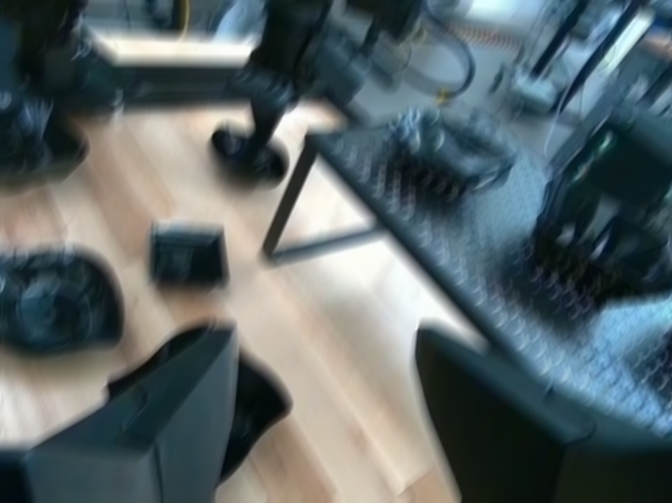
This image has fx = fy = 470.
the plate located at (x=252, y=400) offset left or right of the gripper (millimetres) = left 34
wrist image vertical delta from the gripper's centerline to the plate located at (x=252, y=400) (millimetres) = down 138
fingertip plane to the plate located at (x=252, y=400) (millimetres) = 162
